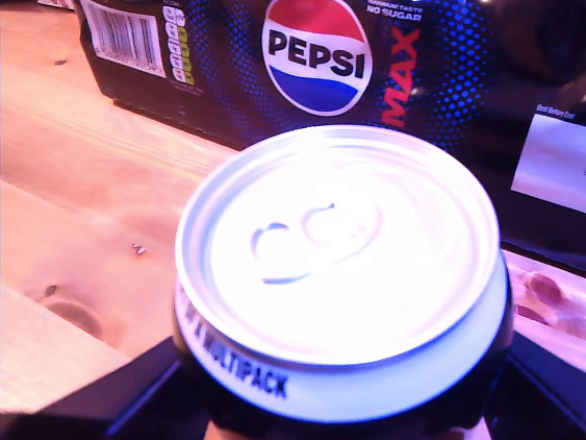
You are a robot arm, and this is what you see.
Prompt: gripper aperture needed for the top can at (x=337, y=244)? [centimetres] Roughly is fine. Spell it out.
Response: Five centimetres

